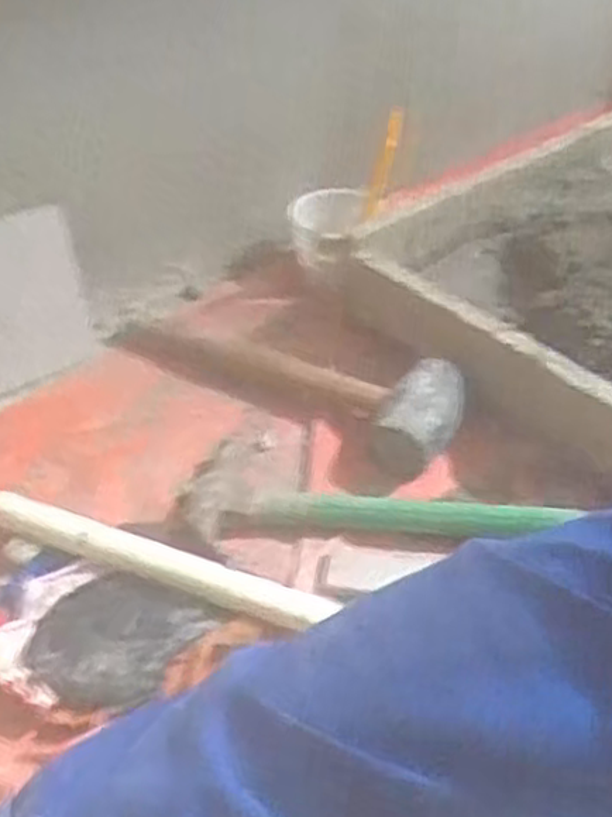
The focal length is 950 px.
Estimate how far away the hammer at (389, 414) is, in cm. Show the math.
Edge pixels: (126, 324), (429, 466)
Real span across the view: about 28.8 cm
Span in the image = sqrt((429 - 126)^2 + (466 - 324)^2) = 335 px
Depth = focal length * real span / span in the image = 950 * 28.8 / 335 = 81.7 cm
